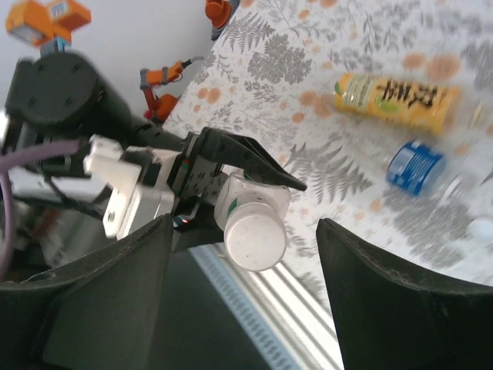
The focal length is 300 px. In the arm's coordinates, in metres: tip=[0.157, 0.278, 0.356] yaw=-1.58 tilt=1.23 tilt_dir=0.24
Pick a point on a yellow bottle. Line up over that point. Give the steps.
Yellow bottle: pixel (424, 105)
Where the gripper would land: (287, 232)
Gap right in the image ≈ 0.074 m
Gap up in the image ≈ 0.180 m
Image right, in the arm's axes = (cos(yaw), sin(yaw)) = (cos(-1.58), sin(-1.58)) = (-0.009, -1.000)
Image up, in the arm's axes = (-sin(yaw), cos(yaw)) = (1.000, -0.009)
Move = gap right × image right + gap up × image up = 0.074 × (-0.009, -1.000) + 0.180 × (1.000, -0.009) = (0.179, -0.076) m
Goal = tip + move = (0.157, 0.278) + (0.179, -0.076) = (0.336, 0.202) m
Length of the move = √(0.179² + (-0.076)²) = 0.194 m
Lined up before moving (within 0.02 m)? 0.194 ≥ 0.02, so no
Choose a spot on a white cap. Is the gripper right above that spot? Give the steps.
White cap: pixel (256, 238)
Where the gripper would land: (287, 232)
Gap right in the image ≈ -0.017 m
Gap up in the image ≈ -0.003 m
Image right, in the arm's axes = (cos(yaw), sin(yaw)) = (cos(-1.58), sin(-1.58)) = (-0.009, -1.000)
Image up, in the arm's axes = (-sin(yaw), cos(yaw)) = (1.000, -0.009)
Move = gap right × image right + gap up × image up = -0.017 × (-0.009, -1.000) + (-0.003) × (1.000, -0.009) = (-0.003, 0.017) m
Goal = tip + move = (0.157, 0.278) + (-0.003, 0.017) = (0.154, 0.295) m
Length of the move = √((-0.003)² + 0.017²) = 0.017 m
Lined up (within 0.02 m)? 0.017 < 0.02, so yes
